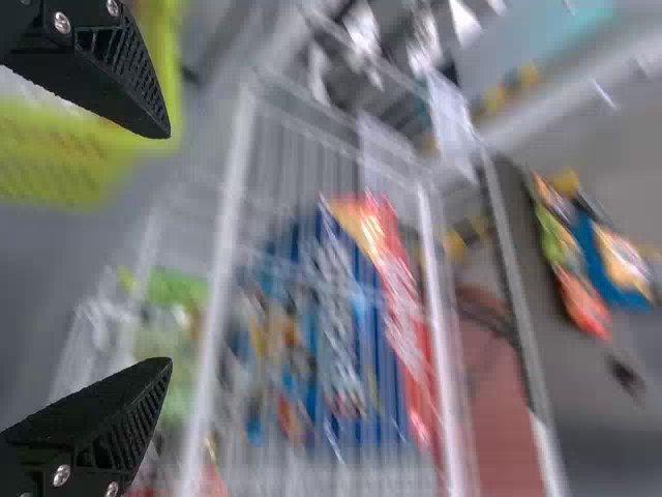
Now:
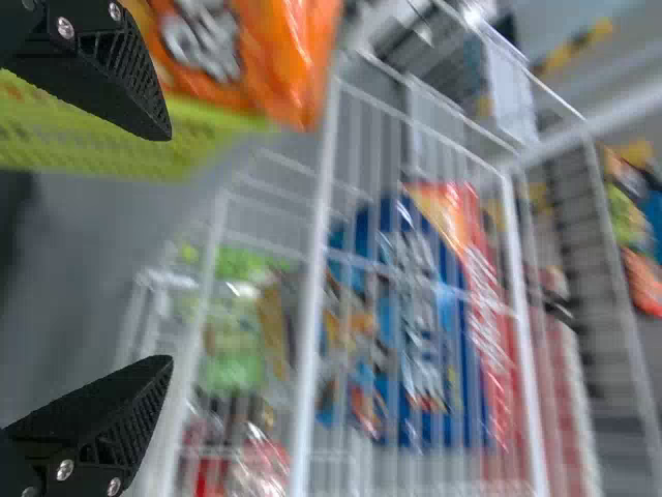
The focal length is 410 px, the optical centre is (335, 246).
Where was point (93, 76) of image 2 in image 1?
on the gripper
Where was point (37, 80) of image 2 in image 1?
on the gripper
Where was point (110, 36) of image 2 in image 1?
on the gripper
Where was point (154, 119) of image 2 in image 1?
on the gripper
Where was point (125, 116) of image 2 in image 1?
on the gripper
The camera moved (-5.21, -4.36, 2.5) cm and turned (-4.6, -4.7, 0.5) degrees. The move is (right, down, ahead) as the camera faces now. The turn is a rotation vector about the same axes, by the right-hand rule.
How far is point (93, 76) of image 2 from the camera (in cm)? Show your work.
In image 1: it moves with the camera, so can't triangulate
Depth ≈ 11.8 cm
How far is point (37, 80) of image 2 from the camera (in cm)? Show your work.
In image 1: it moves with the camera, so can't triangulate
Depth ≈ 12.1 cm
